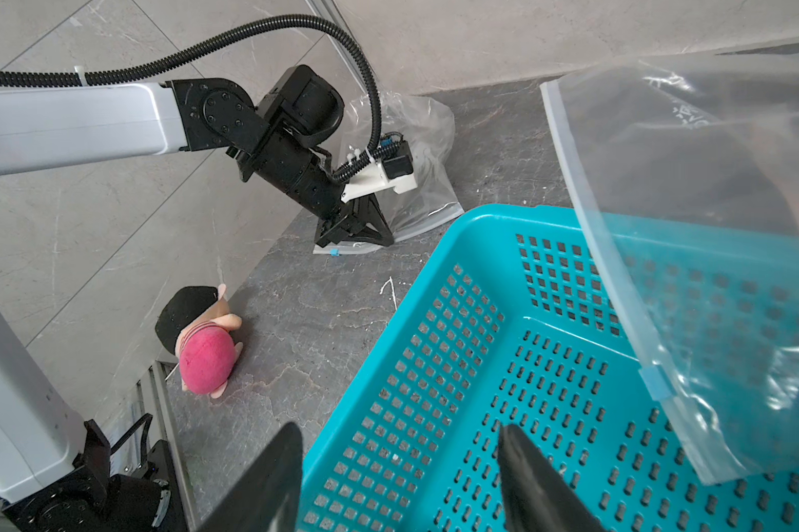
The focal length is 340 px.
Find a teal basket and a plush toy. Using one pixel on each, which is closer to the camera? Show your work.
Teal basket: at (502, 344), depth ≈ 31.1 cm
Plush toy: at (194, 323), depth ≈ 53.1 cm
Depths: 31.1 < 53.1
Closer: teal basket
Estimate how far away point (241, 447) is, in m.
0.417
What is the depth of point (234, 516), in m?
0.063
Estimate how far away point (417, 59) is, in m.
0.700
